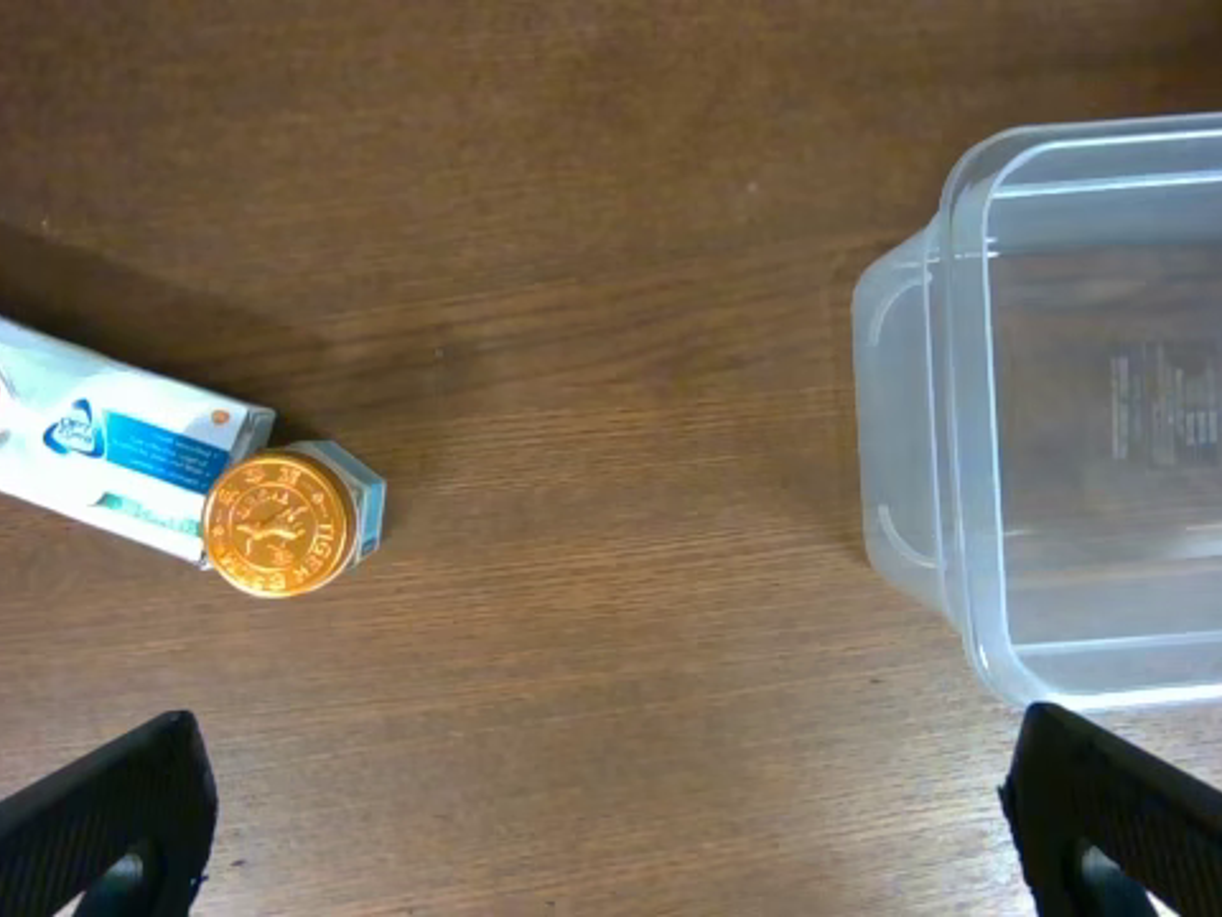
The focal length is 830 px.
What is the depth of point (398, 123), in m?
0.268
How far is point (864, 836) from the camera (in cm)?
28.8
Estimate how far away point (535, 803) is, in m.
0.279
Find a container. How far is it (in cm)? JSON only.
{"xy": [1144, 319], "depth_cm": 28.6}
